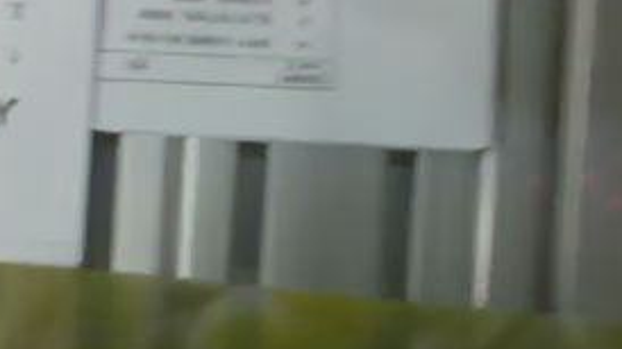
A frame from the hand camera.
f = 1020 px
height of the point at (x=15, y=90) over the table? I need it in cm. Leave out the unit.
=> 0.0
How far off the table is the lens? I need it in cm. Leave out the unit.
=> 27.4
